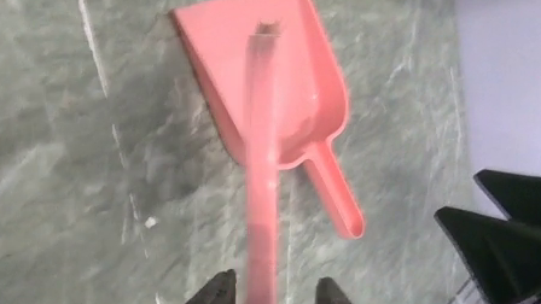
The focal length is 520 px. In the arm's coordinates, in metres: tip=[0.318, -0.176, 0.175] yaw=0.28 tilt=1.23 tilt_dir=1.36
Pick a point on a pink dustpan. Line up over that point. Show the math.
Pink dustpan: at (217, 21)
Spot straight below the gripper: (10, 277)
Error right in the picture ~ 0.123 m
Error up in the picture ~ 0.176 m
Picture right, in the arm's axes = (cos(yaw), sin(yaw)) = (cos(0.28), sin(0.28)) = (0.961, 0.276)
Picture up, in the arm's axes = (-sin(yaw), cos(yaw)) = (-0.276, 0.961)
Move = error right * picture right + error up * picture up = 0.123 * (0.961, 0.276) + 0.176 * (-0.276, 0.961) = (0.070, 0.203) m
Goal = tip + move = (0.318, -0.176) + (0.070, 0.203) = (0.388, 0.027) m
Distance to move = sqrt(0.070**2 + 0.203**2) = 0.215 m
Lined up before the move (within 0.02 m)? 0.215 >= 0.02, so no
